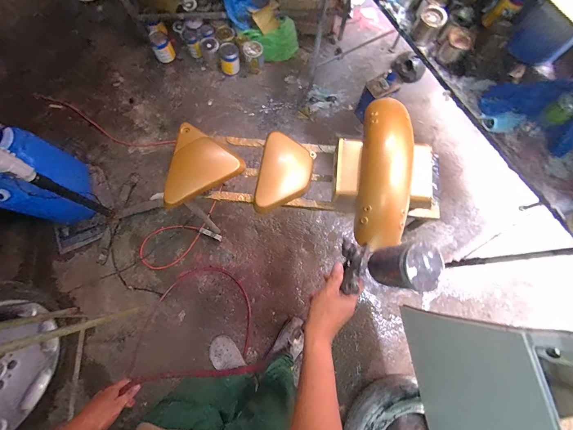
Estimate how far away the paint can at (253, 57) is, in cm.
154.1
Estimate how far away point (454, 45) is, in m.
0.738
